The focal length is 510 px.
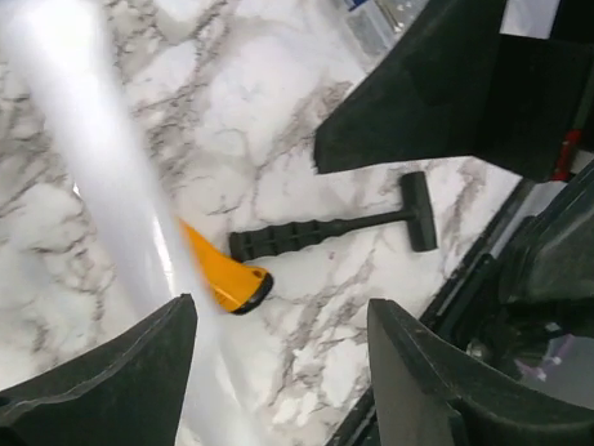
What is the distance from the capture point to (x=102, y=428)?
7.8 centimetres

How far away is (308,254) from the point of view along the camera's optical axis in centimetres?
40.0

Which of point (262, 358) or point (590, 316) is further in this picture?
point (590, 316)

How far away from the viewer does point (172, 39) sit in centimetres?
35.9

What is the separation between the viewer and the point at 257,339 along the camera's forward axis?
36.5 centimetres

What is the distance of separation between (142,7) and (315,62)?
14.4 centimetres

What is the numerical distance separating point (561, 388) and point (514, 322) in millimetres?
135

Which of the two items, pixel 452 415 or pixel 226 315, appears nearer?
pixel 452 415

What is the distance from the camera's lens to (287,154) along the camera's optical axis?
0.401 m

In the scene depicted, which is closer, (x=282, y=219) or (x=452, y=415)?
(x=452, y=415)

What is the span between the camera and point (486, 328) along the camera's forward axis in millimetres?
498

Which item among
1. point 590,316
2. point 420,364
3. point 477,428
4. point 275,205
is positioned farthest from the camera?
point 590,316

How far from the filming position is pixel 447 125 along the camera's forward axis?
19.8cm

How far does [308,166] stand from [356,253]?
0.084 metres

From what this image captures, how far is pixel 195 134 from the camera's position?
35.8 cm

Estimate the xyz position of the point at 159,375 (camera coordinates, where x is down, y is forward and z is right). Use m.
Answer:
(0.034, 0.110, -0.030)

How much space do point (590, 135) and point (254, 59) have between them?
0.273m

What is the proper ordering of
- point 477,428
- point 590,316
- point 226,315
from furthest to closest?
point 590,316, point 226,315, point 477,428

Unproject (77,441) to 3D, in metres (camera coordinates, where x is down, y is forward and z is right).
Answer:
(0.030, 0.069, -0.030)

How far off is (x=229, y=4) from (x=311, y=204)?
16.3cm

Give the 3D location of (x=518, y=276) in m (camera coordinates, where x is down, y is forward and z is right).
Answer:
(0.011, 0.101, 0.045)

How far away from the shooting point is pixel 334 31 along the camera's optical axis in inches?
17.54

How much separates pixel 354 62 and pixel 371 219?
143 millimetres
